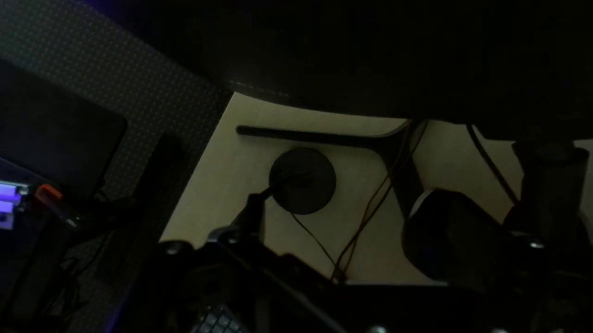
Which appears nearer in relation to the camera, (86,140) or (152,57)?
(86,140)

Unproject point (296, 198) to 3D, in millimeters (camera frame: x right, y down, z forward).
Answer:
(1, 54, 606)

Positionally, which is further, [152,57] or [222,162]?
[152,57]

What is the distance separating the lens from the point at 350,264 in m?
0.62

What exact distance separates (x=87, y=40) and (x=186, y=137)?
21.20 inches

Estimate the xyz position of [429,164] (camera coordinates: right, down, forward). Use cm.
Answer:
(24.9, -0.6, 63.7)

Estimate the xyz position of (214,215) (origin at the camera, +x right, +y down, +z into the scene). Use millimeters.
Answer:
(-146, 85, 606)

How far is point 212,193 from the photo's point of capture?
60.6 centimetres

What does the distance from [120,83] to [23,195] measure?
88.2 cm

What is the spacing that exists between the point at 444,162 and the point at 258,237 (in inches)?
23.33

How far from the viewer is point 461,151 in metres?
0.64

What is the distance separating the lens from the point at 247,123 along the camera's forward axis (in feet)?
2.01

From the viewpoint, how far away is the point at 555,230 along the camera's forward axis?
1.001ft

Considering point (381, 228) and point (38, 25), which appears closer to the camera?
point (381, 228)

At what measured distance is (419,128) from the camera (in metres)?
0.63

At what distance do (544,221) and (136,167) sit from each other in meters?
1.33

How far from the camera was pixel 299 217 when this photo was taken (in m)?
0.62

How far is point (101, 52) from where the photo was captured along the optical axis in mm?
1331

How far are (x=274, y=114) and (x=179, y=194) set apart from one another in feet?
2.81

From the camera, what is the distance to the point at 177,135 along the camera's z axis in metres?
1.33

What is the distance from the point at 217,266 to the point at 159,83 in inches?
54.42
